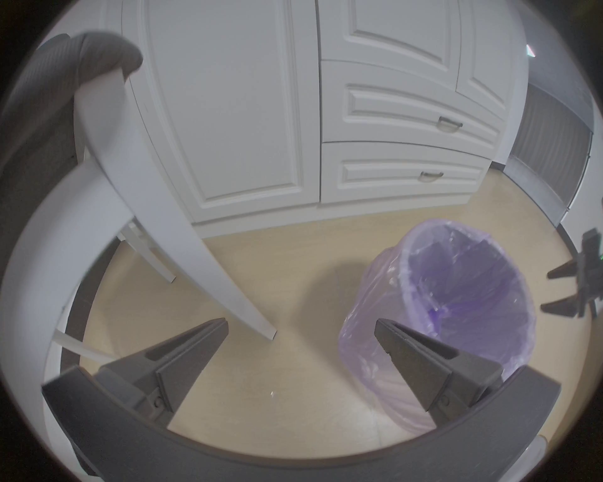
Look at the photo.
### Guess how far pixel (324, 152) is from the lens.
371 millimeters.

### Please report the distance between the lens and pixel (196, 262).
109 millimeters.

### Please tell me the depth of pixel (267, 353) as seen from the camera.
303 millimeters.

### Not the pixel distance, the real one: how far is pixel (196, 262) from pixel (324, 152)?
379 millimeters.

